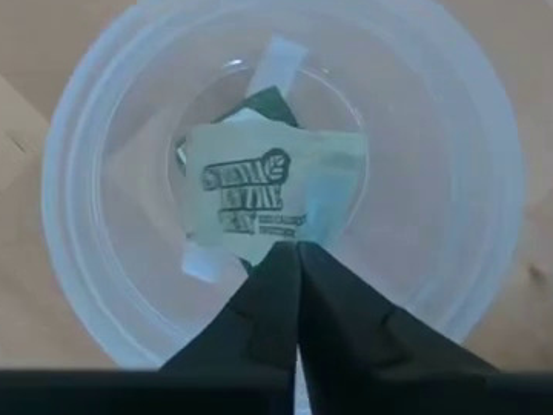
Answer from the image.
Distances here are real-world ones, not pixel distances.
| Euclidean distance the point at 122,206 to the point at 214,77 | 0.051 m |
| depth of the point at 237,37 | 0.148 m |
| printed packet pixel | 271,199 |
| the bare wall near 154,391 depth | Not in view |
